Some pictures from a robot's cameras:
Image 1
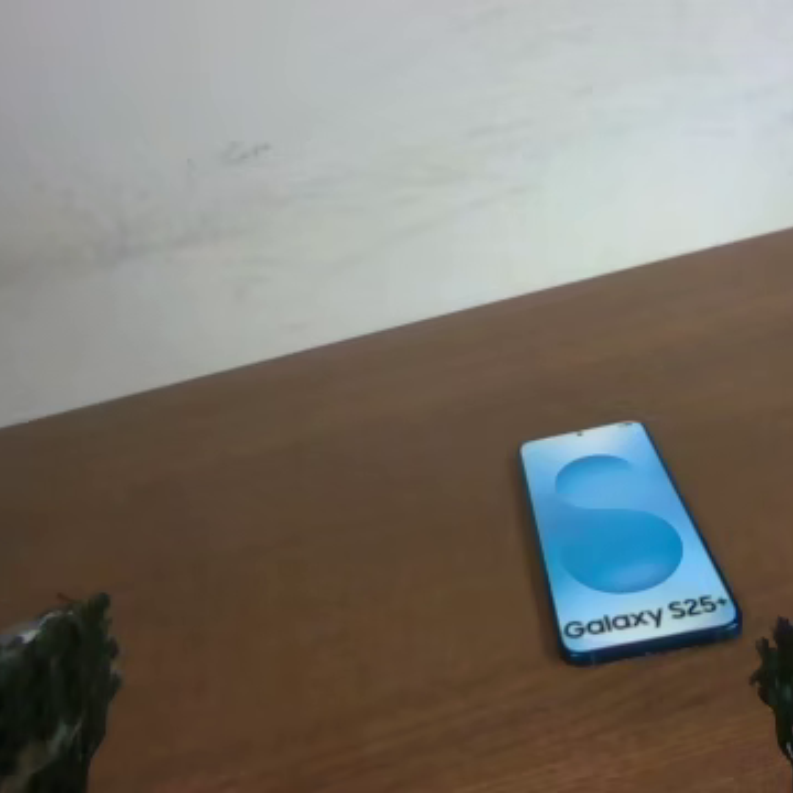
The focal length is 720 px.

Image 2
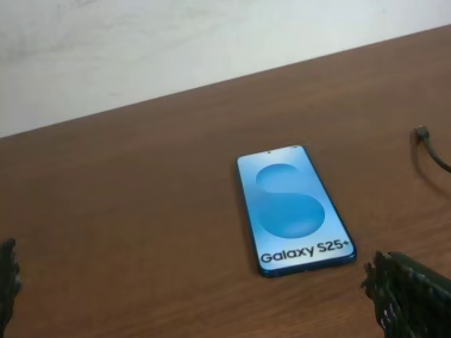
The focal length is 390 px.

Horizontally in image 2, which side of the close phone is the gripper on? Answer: left
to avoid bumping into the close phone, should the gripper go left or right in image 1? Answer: left
